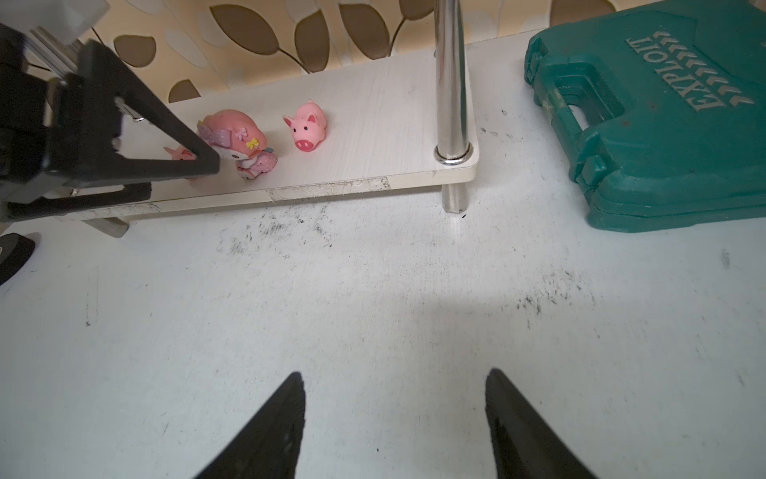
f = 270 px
<question>Would you need to subtract from the green tool case located at [660, 68]'s x-coordinate to reach the centre's x?</question>
<answer>Yes.</answer>
<question>In a left-right flipped copy of this image, is the gripper to the right or left of the rounded pink toy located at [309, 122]?</question>
<answer>Left.</answer>
<question>From the wrist camera's view, on which side of the gripper, right or left, could another object sit while sharing the rounded pink toy's side?</question>
<answer>Left.</answer>
